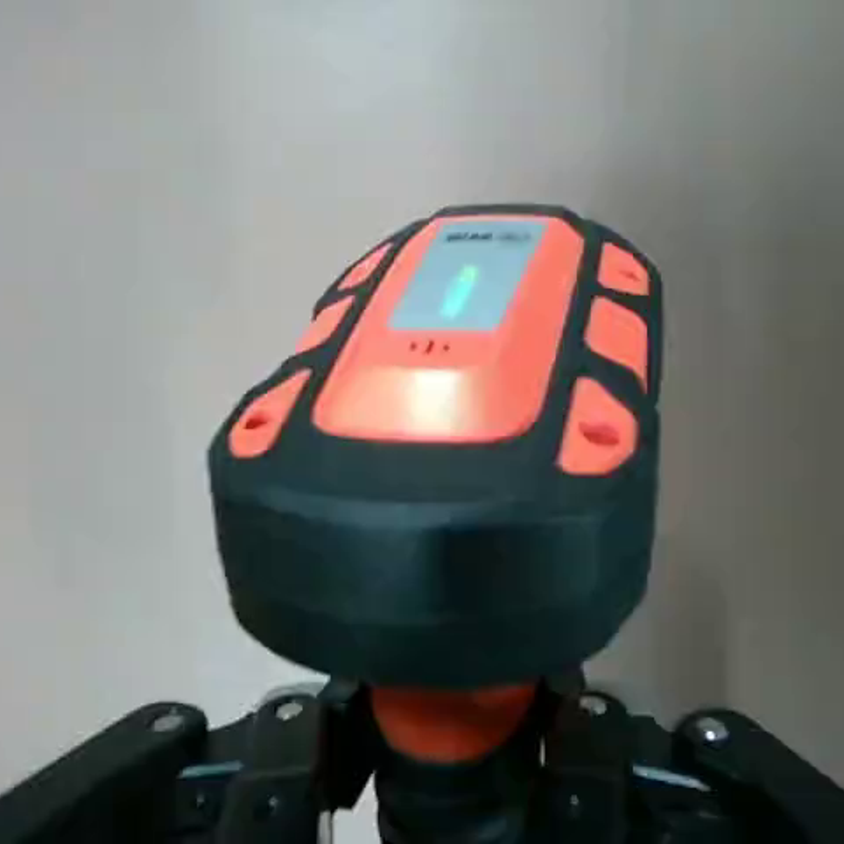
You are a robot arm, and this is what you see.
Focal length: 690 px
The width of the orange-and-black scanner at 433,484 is 2.3 inches.
